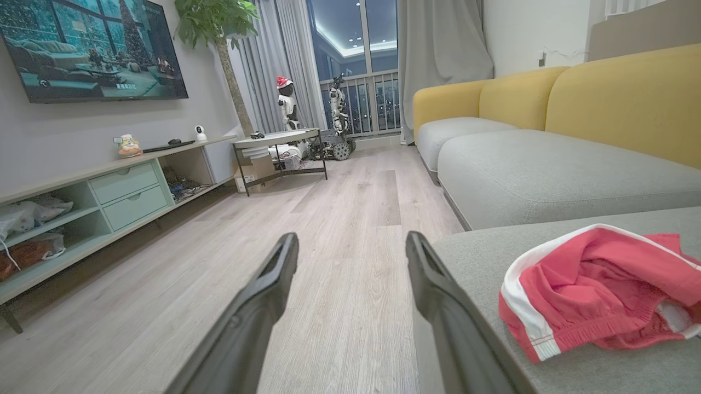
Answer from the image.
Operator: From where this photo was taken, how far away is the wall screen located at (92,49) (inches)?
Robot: 62.1 inches.
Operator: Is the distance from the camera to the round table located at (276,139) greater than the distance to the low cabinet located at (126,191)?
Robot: Yes.
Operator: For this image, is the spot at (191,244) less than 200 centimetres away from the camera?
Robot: Yes.
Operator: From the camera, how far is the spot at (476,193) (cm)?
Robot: 94.7 centimetres.
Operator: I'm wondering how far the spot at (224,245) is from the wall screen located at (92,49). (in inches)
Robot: 57.4 inches.
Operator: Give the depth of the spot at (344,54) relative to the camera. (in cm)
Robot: 361.7 centimetres.
